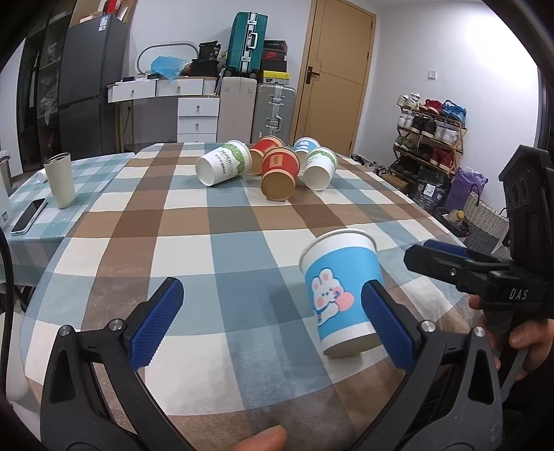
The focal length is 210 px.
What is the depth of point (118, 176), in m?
0.40
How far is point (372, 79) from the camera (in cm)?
236.6
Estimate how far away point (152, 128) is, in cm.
192.0
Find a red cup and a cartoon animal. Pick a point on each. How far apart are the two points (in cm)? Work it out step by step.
Red cup: pixel (279, 163), depth ≈ 36.3 cm
Cartoon animal: pixel (331, 299), depth ≈ 14.4 cm
Difference in the image plane ≈ 16.0 cm
Depth difference = 36.3 - 14.4 = 21.9 cm
Total distance = sqrt(difference in the image plane^2 + depth difference^2) = sqrt(16.0^2 + 21.9^2) = 27.1 cm
